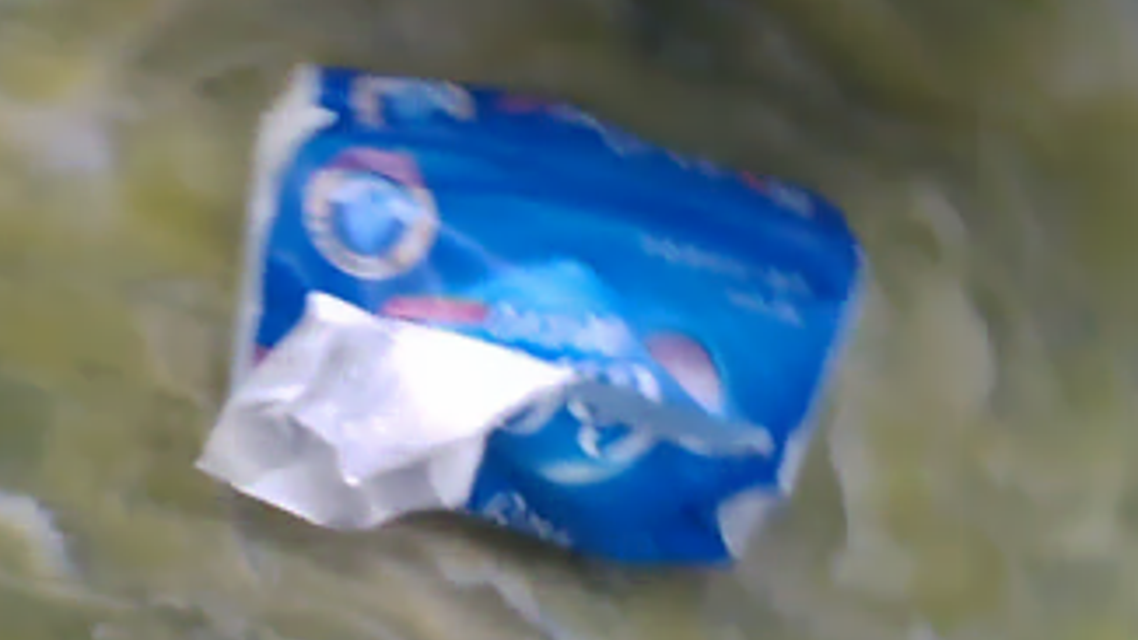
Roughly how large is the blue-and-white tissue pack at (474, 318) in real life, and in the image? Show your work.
Real size ~ 14.1 cm
Edge pixels: (247, 279), (823, 380)
Apparent size = sqrt((823 - 247)**2 + (380 - 279)**2) = 585 px
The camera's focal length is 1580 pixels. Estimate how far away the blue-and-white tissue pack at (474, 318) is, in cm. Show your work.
Depth = focal length * real size / apparent size = 1580 * 14.1 / 585 = 38.1 cm
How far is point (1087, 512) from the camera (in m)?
0.439
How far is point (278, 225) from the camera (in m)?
0.376
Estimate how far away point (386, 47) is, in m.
0.396
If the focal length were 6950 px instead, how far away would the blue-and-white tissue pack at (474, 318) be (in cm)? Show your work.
Depth = focal length * real size / apparent size = 6950 * 14.1 / 585 = 167.5 cm
